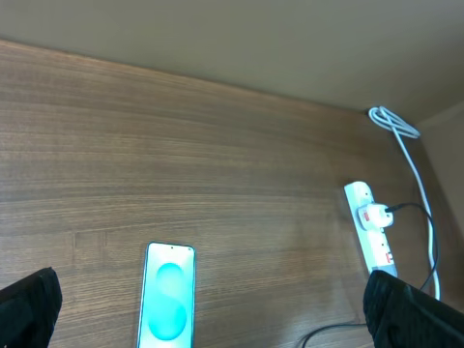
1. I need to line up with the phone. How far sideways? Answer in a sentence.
Taken left-right from the claw, the phone is located 6.3 cm to the left.
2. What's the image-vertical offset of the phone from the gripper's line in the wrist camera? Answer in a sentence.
Measured in the wrist cam image, the phone's vertical distance from the end effector's aim line is 24.8 cm down.
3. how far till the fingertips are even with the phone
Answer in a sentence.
The forward distance from the fingertips along the gripper's axis to the phone is 22.5 cm.
